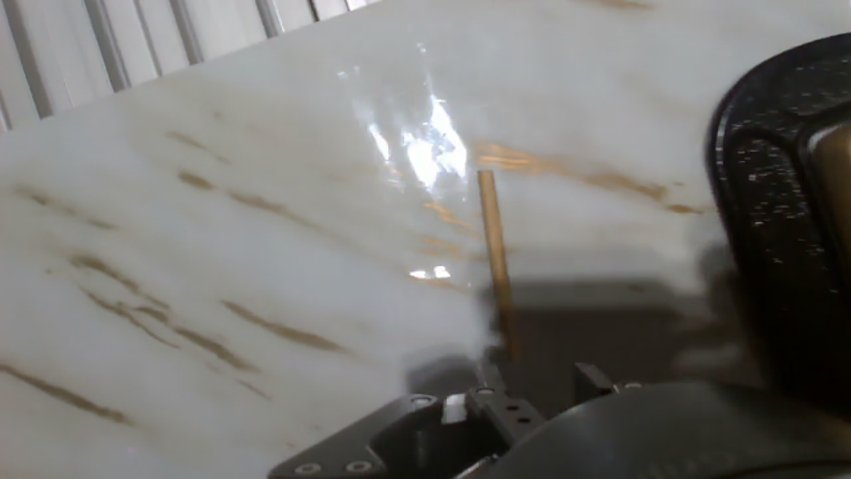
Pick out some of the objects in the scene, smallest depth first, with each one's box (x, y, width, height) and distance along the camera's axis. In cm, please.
black speckled tray: [707, 35, 144, 381], 30.3 cm
wooden stick: [477, 170, 43, 191], 31.8 cm

